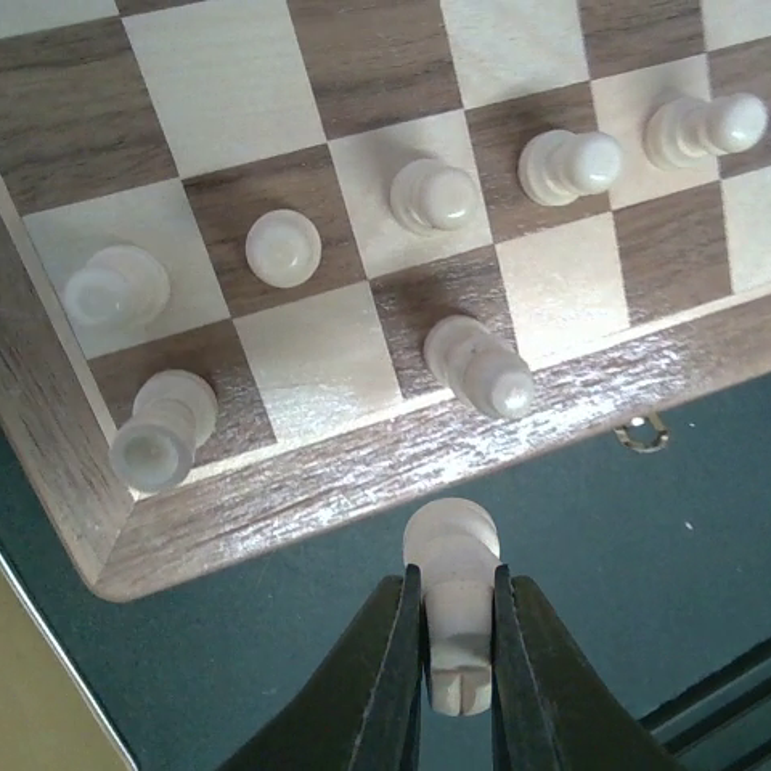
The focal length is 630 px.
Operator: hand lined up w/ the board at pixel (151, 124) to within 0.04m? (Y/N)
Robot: N.
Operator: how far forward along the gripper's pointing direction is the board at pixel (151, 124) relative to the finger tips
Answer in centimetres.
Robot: 5.9
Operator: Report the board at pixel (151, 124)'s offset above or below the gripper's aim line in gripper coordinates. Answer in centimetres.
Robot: up by 6.5
